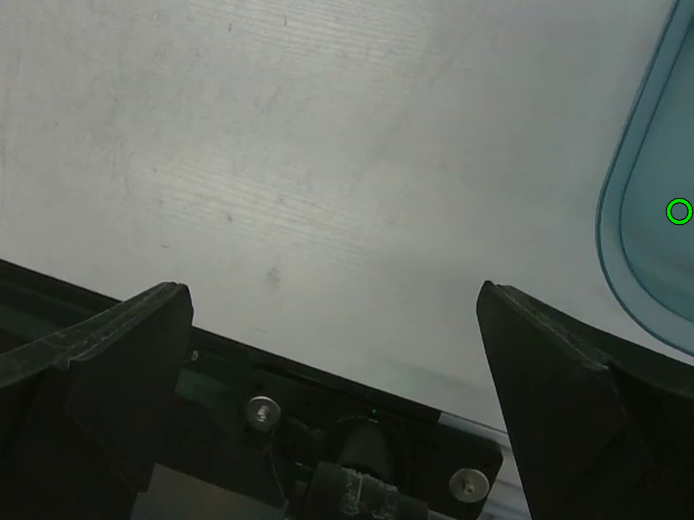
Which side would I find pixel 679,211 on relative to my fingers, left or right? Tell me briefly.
For pixel 679,211, it's right.
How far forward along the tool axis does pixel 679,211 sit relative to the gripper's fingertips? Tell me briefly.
It's 130 mm.
